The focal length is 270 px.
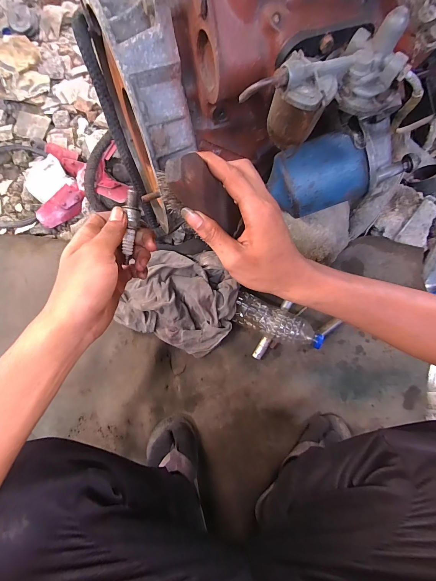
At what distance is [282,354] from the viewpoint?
62.5 cm

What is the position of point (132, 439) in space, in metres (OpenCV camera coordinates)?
(-0.185, 0.323, 0.591)

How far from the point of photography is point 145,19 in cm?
32.0

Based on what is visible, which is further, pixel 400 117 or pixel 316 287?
pixel 400 117

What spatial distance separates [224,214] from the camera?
0.270 meters

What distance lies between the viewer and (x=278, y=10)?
27.3 cm

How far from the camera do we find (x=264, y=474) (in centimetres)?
55.0

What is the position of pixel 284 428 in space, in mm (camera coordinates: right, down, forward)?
(142, 294, 583)

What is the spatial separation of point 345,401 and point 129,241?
0.568 meters

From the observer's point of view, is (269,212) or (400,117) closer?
(269,212)

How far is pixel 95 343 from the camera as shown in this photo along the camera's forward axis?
0.620 meters

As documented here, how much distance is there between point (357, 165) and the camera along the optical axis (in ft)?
1.275

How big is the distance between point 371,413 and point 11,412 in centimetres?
63.2

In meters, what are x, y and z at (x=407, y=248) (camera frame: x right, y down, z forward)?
(0.435, -0.097, 0.628)

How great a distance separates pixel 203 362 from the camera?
0.634 metres

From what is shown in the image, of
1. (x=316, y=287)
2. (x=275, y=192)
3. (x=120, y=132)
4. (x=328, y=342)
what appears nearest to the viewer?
(x=316, y=287)

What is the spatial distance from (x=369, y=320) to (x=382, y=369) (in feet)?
1.295

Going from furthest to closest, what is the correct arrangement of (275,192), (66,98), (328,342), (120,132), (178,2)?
(66,98), (328,342), (120,132), (275,192), (178,2)

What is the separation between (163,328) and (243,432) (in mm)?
285

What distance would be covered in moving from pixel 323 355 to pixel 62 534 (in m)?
0.539

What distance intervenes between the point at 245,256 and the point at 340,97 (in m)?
0.184

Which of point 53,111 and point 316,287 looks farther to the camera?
point 53,111

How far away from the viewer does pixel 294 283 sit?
262 millimetres
